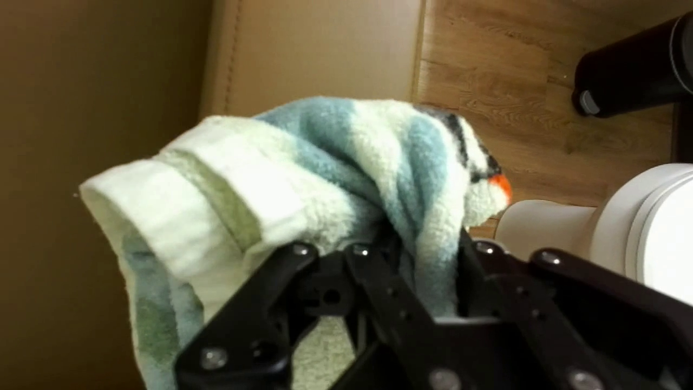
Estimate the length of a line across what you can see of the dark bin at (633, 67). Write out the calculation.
True span ≈ 19.2 cm
Edges: (628, 37), (643, 108)
Span in pixels = √((643 - 628)² + (108 - 37)²) = 73 px
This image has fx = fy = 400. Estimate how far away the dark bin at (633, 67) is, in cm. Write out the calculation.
Distance = focal length · true span / span in pixels = 400 · 19.2 / 73 = 105.2 cm
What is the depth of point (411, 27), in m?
0.205
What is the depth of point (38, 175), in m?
0.340
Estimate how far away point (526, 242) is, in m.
0.952
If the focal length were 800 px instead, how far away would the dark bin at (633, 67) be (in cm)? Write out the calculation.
Distance = focal length · true span / span in pixels = 800 · 19.2 / 73 = 210.4 cm
